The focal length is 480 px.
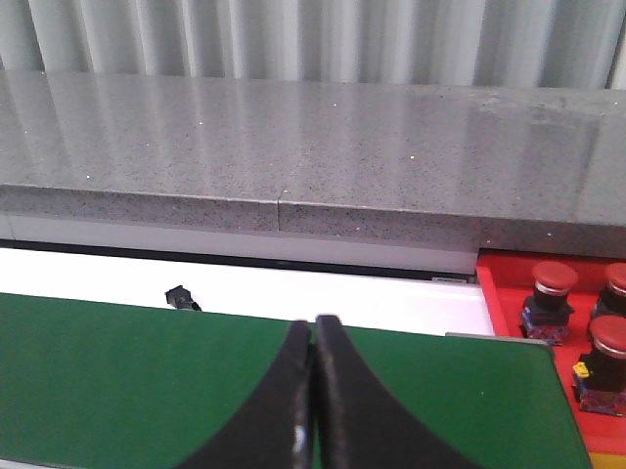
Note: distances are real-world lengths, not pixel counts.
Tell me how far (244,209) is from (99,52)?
0.710 meters

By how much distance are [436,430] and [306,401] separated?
10.19 inches

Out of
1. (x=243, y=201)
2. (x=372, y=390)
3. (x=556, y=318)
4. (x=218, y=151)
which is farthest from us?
(x=218, y=151)

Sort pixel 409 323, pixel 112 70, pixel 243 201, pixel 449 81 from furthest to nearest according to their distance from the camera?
1. pixel 112 70
2. pixel 449 81
3. pixel 243 201
4. pixel 409 323

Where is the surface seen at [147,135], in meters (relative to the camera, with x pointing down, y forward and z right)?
(-0.133, 0.729, -0.246)

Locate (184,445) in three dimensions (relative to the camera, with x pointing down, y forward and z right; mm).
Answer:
(135, 296, -77)

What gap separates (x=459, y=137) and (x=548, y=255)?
0.857ft

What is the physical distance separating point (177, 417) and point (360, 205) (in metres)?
0.287

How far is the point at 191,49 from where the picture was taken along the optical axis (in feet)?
3.285

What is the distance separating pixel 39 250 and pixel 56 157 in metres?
0.125

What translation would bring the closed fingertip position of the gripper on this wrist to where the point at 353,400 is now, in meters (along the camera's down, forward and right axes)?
(-0.004, -0.039, 0.004)

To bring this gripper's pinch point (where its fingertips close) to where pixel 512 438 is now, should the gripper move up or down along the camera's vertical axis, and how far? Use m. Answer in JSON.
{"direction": "down", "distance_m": 0.100}

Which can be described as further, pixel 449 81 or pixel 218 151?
pixel 449 81

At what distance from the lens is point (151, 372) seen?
0.347 m

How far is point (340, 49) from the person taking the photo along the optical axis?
97.1 cm

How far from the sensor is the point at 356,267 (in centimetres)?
57.6

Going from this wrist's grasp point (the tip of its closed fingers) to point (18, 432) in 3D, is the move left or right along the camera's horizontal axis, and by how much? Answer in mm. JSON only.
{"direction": "left", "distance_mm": 186}

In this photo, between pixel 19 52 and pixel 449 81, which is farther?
pixel 19 52

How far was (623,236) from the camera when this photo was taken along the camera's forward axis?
0.482 m

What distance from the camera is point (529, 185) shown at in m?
0.561

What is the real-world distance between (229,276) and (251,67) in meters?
0.589

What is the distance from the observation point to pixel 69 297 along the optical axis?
21.37 inches

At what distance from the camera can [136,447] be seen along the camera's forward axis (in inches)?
11.60

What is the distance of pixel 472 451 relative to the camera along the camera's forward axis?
0.951ft

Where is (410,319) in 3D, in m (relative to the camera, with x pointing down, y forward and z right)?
(0.099, 0.501, 0.104)

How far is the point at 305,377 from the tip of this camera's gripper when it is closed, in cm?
3.2

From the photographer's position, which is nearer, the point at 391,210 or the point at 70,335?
the point at 70,335
